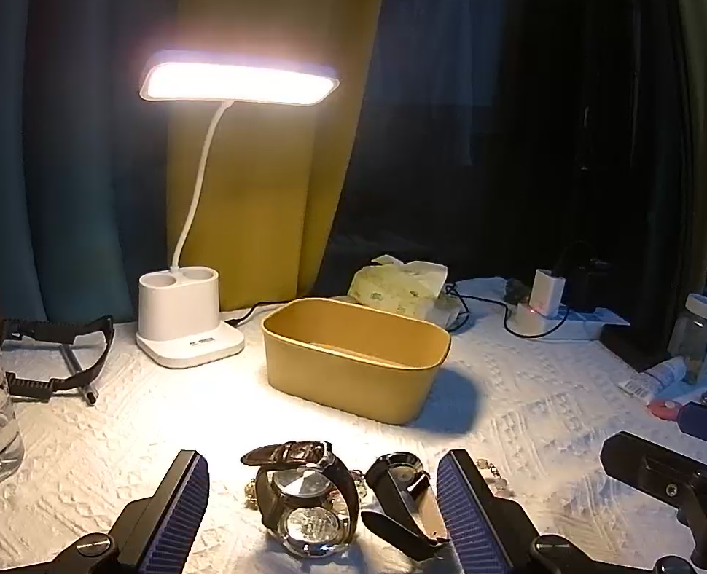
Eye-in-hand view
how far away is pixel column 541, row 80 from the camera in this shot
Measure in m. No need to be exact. About 1.09m.
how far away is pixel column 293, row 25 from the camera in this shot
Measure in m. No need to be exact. About 0.44m.
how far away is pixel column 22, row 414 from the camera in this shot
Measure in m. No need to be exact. About 0.28m.
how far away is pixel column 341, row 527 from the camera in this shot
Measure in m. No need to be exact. About 0.22m.
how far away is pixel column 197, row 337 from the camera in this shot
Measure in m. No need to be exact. About 0.45m.
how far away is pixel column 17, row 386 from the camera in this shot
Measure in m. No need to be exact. About 0.29m.
